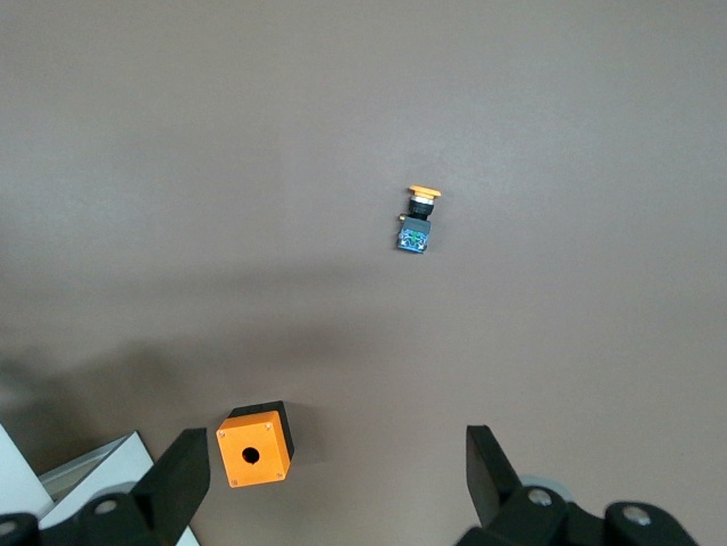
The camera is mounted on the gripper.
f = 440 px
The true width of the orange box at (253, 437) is 3.5in.
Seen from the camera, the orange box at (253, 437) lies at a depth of 21.2in.
